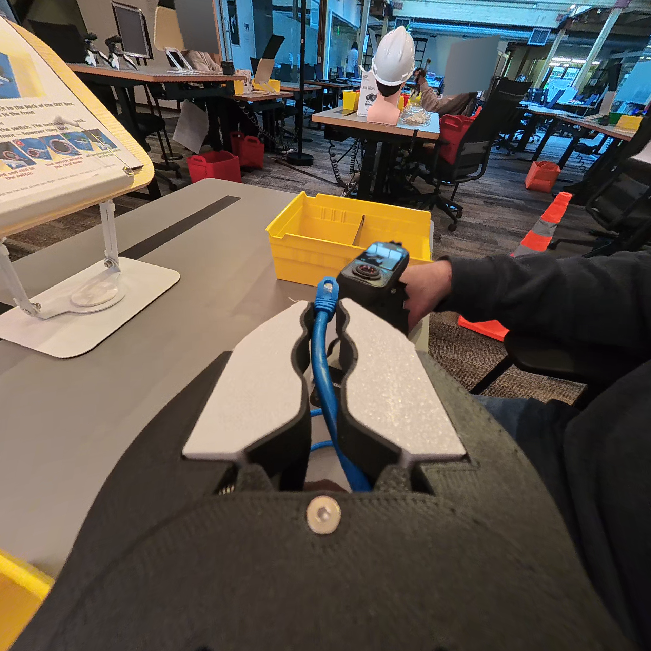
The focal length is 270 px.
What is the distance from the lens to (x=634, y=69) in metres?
4.27

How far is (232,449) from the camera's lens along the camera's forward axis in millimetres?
64

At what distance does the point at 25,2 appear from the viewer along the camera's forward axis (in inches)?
180.80

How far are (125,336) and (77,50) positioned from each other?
2992 millimetres

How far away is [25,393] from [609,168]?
4.81 meters

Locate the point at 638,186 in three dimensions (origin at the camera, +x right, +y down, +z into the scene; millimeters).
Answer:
(2026, -901, 1767)

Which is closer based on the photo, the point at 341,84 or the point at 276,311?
the point at 276,311

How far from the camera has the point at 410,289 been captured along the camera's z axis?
1.072 ft

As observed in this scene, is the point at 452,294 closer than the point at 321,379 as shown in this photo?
No

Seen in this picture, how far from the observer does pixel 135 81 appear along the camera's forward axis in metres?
1.83

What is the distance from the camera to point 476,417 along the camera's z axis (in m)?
0.07

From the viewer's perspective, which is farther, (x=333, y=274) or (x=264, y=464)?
(x=333, y=274)

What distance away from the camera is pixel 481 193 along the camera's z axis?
3.41 m

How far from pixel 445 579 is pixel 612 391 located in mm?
373

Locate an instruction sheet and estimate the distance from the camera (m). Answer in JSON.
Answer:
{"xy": [58, 146], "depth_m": 0.349}

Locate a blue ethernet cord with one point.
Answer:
[322, 370]

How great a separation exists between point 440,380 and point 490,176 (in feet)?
16.88

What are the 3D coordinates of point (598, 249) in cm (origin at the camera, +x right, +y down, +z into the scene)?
(207.0, -57.7, 207.0)

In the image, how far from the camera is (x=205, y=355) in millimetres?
385

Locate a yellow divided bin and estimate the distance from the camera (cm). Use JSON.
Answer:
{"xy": [317, 243], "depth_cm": 44.4}
